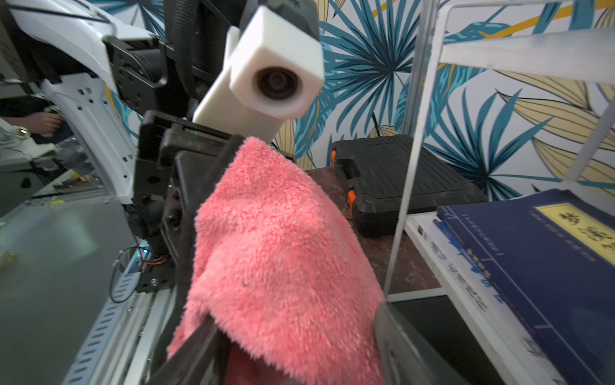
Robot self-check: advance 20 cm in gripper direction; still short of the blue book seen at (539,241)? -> no
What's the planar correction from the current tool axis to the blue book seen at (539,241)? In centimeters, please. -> 20.4 cm right / 3.3 cm down
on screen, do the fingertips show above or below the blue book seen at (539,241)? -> below
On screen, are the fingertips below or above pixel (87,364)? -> above
